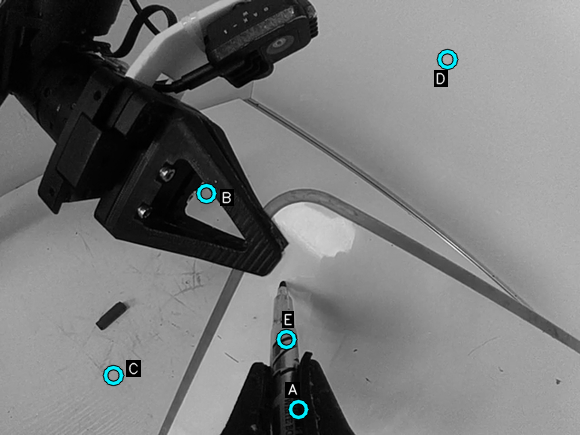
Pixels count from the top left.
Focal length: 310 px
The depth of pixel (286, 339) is 4.1 inches.
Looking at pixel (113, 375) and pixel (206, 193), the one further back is pixel (206, 193).
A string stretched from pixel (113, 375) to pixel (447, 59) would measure 24.7 inches.
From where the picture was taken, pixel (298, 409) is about 2.6 inches away.
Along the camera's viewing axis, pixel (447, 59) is 16.0 inches out.
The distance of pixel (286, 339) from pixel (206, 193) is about 15.9 inches.
